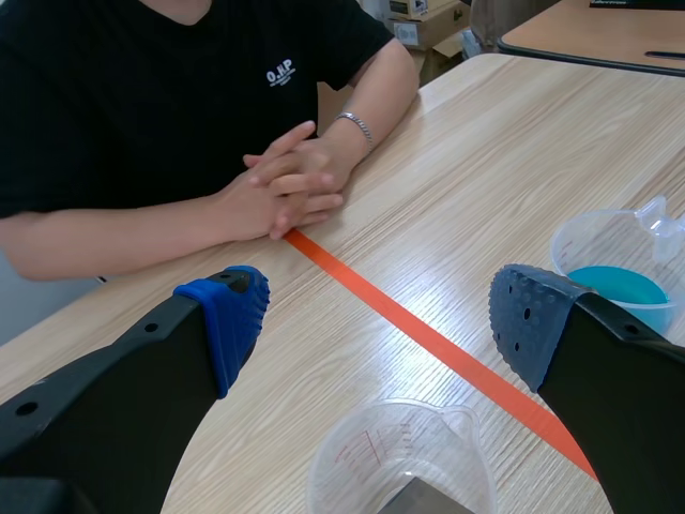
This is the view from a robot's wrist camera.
Seen from the camera, the spot at (x=503, y=231) lies at a depth of 44 centimeters.
Seen from the camera, the spot at (x=177, y=389) lies at a depth of 9 centimeters.
Seen from the camera, the spot at (x=50, y=208) lies at a depth of 45 centimeters.
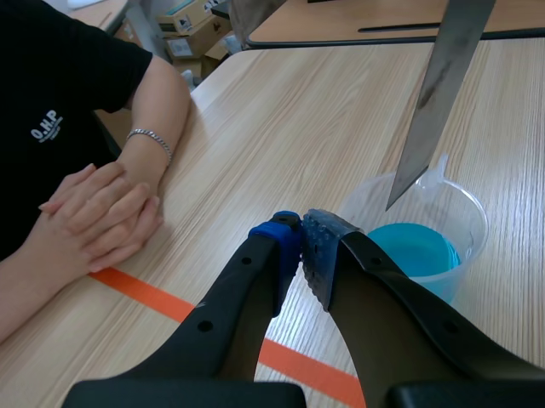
Seen from the camera, the spot at (x=91, y=368) lies at a depth of 30 centimeters.
Seen from the camera, the spot at (x=255, y=257) lies at a depth of 9 centimeters.
Seen from the camera, the spot at (x=109, y=49) lies at a depth of 52 centimeters.
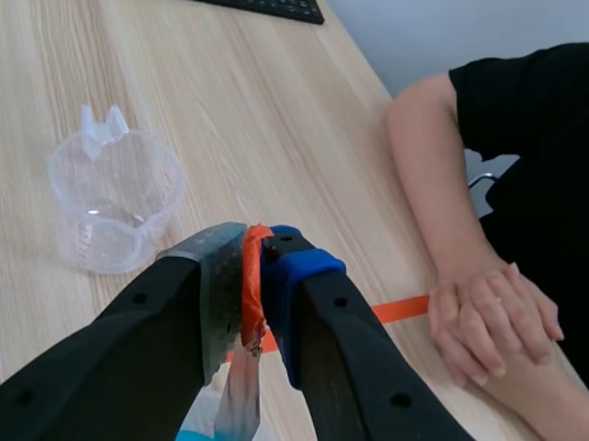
Seen from the camera, the spot at (x=308, y=268) lies at a depth of 10 centimeters.
Seen from the camera, the spot at (x=186, y=282) lies at a depth of 10 centimeters.
Seen from the camera, the spot at (x=75, y=211) lies at a depth of 33 centimeters.
